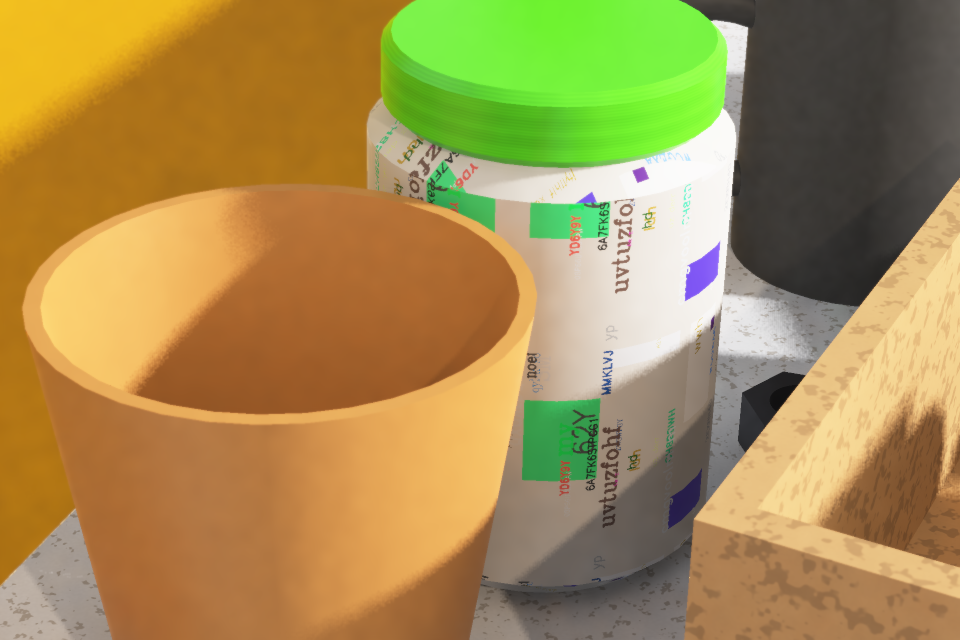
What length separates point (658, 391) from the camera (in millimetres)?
403

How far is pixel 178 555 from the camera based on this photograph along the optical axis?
331mm

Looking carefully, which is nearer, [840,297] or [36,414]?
[840,297]

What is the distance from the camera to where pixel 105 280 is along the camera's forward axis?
37.0cm

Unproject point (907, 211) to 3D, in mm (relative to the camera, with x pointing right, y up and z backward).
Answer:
(111, 28, -525)

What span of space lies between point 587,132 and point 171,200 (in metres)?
0.079

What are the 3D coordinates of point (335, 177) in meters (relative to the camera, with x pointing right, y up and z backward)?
(-0.102, 0.101, -1.429)

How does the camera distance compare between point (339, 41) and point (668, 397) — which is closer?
point (668, 397)

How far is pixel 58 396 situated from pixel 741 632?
11.6 cm

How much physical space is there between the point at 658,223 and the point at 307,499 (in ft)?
0.325

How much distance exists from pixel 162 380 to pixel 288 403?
0.088ft

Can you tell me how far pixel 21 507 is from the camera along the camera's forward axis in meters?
1.089

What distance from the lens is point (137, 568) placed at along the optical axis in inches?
13.36

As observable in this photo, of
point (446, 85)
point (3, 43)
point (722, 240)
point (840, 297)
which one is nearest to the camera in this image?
point (446, 85)

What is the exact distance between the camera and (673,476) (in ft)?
1.369

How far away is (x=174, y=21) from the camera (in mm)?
1156

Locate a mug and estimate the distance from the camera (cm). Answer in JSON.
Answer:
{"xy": [841, 136], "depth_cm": 51.8}

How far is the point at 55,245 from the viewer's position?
3.520 ft
